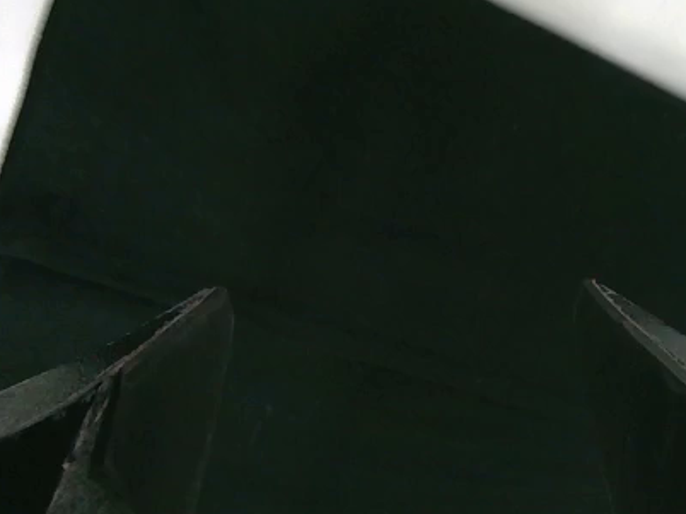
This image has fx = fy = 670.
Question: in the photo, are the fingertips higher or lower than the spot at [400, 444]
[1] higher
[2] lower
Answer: [1]

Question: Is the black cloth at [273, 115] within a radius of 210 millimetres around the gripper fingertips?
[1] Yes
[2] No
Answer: [1]

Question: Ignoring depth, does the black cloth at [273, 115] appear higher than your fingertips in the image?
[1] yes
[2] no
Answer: [1]

